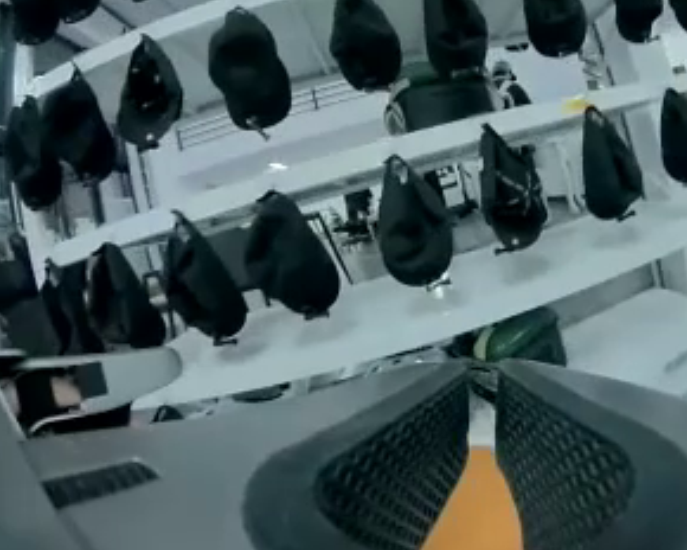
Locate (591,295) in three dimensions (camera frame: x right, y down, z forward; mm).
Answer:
(1006, 131, 1267)

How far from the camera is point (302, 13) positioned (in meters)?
0.74

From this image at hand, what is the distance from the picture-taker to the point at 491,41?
1105 mm

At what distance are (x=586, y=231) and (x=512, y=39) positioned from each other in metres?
0.83

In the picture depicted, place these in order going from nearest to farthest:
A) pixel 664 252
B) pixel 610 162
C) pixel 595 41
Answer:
pixel 610 162 < pixel 664 252 < pixel 595 41

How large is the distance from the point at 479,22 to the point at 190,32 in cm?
64.3

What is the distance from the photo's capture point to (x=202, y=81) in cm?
103.7

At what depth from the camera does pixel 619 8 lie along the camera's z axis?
518 mm

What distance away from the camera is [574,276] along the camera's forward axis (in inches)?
27.20

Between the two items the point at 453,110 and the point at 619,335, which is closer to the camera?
the point at 453,110

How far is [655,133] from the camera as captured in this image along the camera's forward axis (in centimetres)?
95.1

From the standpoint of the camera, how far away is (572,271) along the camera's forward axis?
0.69 meters

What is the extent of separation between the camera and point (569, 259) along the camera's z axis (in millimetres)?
774

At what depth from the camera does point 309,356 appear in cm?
80.0

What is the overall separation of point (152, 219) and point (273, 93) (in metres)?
0.36

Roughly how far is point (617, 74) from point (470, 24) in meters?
1.02

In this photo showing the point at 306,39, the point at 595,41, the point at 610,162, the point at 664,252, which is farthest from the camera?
the point at 595,41

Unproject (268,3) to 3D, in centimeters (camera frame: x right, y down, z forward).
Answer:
(-20.5, -56.1, 66.9)

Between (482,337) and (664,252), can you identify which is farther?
(482,337)

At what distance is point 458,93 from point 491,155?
0.33 metres

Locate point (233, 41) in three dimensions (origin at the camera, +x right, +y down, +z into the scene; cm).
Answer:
(-23.6, -41.5, 61.0)

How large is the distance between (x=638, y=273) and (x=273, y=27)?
1.66 m

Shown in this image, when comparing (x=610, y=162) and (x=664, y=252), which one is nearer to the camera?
(x=610, y=162)
